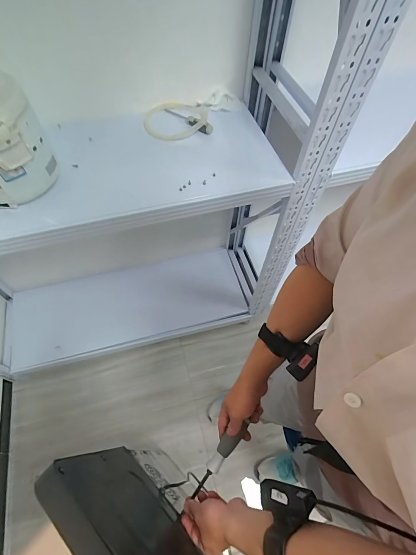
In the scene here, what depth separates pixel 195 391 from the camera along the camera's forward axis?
4.514 ft

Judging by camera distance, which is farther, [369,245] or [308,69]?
[308,69]

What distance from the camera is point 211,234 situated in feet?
5.312

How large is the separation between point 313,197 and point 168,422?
110.7 centimetres

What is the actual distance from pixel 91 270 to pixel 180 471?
106.3 cm

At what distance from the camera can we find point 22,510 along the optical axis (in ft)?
3.815

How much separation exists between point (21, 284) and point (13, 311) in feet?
0.533

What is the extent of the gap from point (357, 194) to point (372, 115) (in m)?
0.409

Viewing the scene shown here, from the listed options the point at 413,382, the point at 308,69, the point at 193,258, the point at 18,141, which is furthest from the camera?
the point at 193,258

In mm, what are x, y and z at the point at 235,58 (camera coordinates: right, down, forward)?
(75, -592, 789)

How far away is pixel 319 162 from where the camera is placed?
71.0cm

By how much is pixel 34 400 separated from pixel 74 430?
9.76 inches

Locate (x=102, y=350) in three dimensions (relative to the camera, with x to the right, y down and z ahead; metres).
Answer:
(-0.491, 0.341, 1.356)

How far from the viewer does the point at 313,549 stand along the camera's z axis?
31.8 cm

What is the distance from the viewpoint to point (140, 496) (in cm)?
49.9

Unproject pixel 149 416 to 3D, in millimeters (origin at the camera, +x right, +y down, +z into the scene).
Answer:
(-263, 629, 1315)

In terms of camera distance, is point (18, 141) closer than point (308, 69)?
Yes

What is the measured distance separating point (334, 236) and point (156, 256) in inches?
52.27

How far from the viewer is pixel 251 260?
1.717 metres

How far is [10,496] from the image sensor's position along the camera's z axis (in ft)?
3.860

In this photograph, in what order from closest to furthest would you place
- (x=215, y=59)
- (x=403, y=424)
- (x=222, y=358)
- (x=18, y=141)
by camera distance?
(x=403, y=424), (x=18, y=141), (x=215, y=59), (x=222, y=358)

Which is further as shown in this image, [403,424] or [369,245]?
[369,245]

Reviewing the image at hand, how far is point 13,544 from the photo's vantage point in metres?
1.112
